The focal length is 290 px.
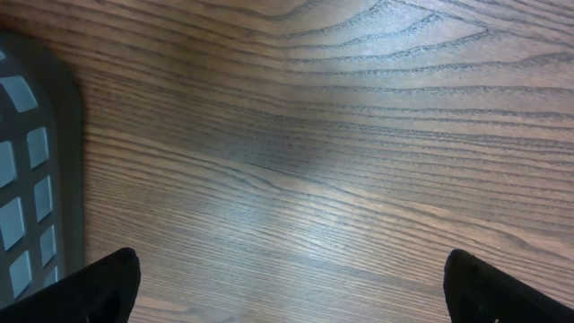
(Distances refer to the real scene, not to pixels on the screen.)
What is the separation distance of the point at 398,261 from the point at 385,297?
4.2 centimetres

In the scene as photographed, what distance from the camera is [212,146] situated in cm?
21.2

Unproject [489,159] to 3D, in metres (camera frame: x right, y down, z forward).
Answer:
(0.140, -0.002, 0.201)

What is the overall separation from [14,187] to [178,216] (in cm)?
10.8

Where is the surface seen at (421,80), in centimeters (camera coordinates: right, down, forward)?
(8.4, -5.2, 18.3)

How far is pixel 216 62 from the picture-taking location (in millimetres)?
188

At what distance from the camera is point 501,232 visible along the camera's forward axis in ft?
0.74

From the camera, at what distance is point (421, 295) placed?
25.6cm

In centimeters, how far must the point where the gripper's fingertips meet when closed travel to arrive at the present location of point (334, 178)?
12.7

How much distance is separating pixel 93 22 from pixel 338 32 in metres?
0.15

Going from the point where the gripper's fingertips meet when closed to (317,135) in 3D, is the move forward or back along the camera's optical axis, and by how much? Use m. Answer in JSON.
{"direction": "forward", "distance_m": 0.108}

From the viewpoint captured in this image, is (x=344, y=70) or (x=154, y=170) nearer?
(x=344, y=70)

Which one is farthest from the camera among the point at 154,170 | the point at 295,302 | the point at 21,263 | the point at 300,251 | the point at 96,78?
the point at 295,302

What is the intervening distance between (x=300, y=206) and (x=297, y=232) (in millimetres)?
25

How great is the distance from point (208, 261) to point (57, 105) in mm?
163

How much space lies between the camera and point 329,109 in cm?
19.5

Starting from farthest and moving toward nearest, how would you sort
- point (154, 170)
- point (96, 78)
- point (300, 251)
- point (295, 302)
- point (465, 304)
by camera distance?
1. point (295, 302)
2. point (300, 251)
3. point (154, 170)
4. point (96, 78)
5. point (465, 304)

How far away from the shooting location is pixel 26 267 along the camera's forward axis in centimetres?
17.7

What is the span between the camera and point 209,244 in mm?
249

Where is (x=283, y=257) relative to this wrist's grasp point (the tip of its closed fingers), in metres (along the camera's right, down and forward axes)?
(-0.003, 0.048, 0.154)

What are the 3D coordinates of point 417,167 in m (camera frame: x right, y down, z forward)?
(0.092, 0.003, 0.207)

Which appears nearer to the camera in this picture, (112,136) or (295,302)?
(112,136)

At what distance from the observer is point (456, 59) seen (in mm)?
177

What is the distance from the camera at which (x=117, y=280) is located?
0.273ft

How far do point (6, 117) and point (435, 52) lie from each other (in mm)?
235

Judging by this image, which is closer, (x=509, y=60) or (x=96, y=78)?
(x=509, y=60)

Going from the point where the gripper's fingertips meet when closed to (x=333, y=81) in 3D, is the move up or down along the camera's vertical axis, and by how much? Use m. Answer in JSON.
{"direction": "up", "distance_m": 0.086}
